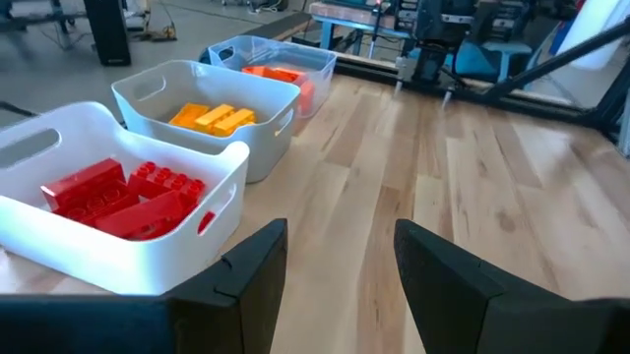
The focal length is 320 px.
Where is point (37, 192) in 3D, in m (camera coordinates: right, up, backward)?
(-0.266, -0.012, -0.300)

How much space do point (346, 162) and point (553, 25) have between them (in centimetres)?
36.7

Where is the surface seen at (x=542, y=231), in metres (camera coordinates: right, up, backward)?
(0.259, -0.059, -0.363)

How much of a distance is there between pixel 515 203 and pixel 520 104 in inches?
14.39

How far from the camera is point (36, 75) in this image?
8.058ft

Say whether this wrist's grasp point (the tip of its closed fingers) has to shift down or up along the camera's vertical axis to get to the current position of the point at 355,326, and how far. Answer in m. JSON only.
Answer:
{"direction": "down", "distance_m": 0.094}

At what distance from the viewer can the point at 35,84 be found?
2.334 metres

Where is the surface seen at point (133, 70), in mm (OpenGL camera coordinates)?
(-1602, 955, -2749)

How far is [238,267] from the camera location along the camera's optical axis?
6.9 centimetres

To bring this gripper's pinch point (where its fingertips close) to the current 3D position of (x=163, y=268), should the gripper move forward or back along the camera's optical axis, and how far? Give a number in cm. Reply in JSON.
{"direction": "forward", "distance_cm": 10.6}

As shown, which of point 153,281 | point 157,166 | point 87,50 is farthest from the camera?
point 87,50

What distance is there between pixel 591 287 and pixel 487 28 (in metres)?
0.376

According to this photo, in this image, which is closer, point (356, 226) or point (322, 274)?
point (322, 274)

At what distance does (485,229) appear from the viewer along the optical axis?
1.163 ft

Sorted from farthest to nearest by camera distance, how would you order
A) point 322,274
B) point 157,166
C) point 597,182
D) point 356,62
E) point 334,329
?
point 356,62 → point 597,182 → point 157,166 → point 322,274 → point 334,329

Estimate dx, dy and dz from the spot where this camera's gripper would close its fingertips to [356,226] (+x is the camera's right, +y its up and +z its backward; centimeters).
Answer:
(3.1, -3.0, -22.5)

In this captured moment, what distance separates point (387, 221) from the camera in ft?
1.134

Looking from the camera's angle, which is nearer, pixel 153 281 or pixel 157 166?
pixel 153 281

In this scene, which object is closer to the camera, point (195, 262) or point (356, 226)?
point (195, 262)

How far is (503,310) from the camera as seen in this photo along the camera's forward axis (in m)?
0.056

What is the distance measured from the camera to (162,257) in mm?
208

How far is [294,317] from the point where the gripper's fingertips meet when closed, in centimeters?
16.2

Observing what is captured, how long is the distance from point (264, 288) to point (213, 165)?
253mm

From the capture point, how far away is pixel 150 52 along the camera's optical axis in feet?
10.299

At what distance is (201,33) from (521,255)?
4268 mm

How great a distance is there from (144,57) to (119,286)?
3408 mm

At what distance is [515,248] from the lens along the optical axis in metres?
0.335
